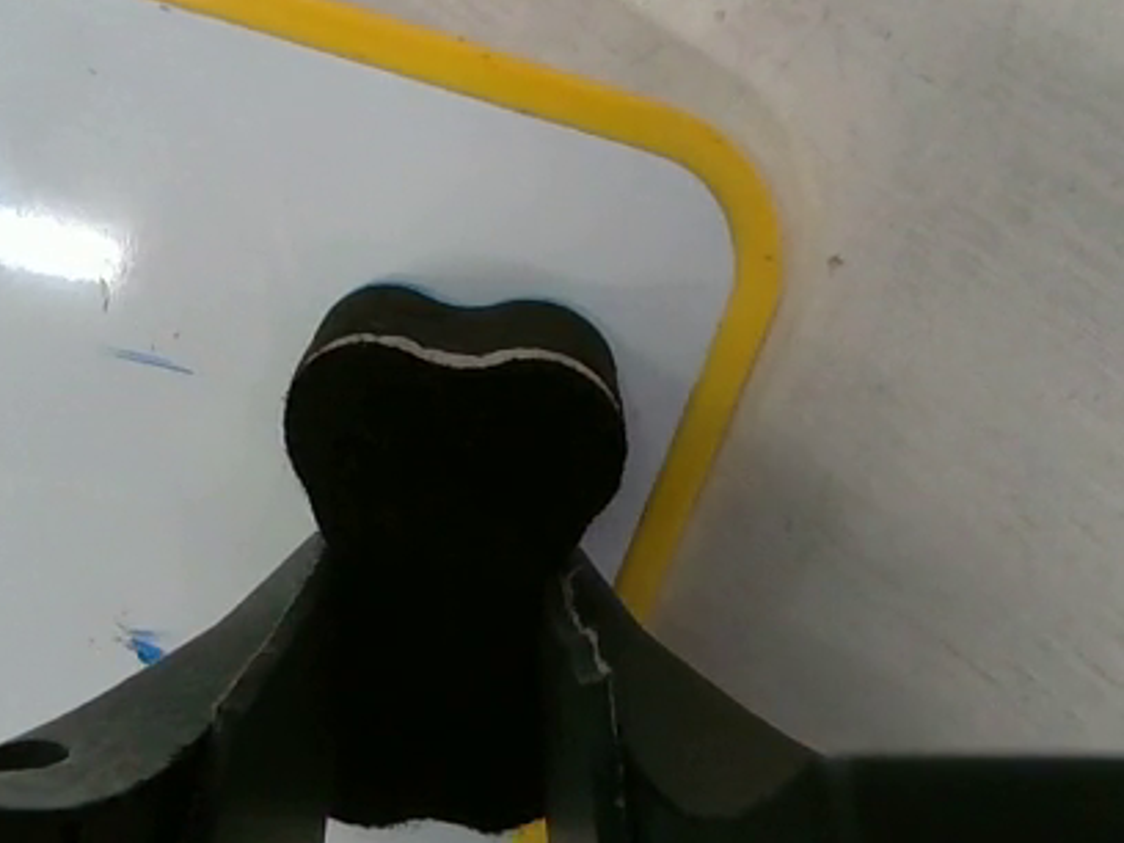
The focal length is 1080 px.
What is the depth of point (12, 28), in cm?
21.7
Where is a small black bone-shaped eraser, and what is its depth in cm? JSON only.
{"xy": [450, 442], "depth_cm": 12.5}
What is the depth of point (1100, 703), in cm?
12.9
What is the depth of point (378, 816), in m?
0.15
